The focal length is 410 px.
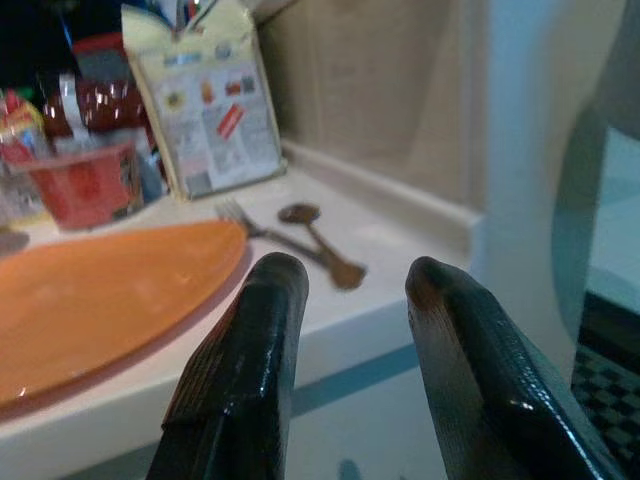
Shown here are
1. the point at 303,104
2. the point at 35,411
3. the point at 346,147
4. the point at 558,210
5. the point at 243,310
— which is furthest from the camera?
the point at 303,104

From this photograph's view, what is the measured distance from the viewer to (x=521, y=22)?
0.638 feet

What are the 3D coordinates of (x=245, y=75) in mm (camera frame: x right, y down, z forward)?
(-96, -200, 490)

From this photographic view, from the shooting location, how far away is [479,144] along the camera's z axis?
8.86 inches

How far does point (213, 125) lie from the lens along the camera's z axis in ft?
1.62

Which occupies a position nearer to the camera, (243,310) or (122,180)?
(243,310)

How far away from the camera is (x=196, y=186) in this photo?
0.51 meters

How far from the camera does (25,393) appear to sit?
0.20 meters

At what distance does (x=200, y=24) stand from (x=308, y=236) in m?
0.34

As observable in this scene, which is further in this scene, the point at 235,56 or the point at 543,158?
the point at 235,56

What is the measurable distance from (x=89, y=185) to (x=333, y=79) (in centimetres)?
29.4

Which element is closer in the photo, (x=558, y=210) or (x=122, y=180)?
(x=558, y=210)

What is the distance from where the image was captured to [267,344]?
65 mm

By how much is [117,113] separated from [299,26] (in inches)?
10.64

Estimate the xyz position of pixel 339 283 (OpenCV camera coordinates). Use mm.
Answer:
(10, 28, 268)

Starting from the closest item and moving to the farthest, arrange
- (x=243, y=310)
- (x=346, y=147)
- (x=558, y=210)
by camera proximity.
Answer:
1. (x=243, y=310)
2. (x=558, y=210)
3. (x=346, y=147)

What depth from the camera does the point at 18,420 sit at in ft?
0.65

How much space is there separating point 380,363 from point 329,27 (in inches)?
11.37

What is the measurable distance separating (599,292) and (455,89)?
24.0 cm

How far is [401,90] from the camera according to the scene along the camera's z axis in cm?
28.1

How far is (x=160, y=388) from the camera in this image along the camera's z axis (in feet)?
0.68

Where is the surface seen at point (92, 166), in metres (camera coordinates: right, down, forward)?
(-0.257, -0.082, 0.445)

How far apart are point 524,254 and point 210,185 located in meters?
0.38
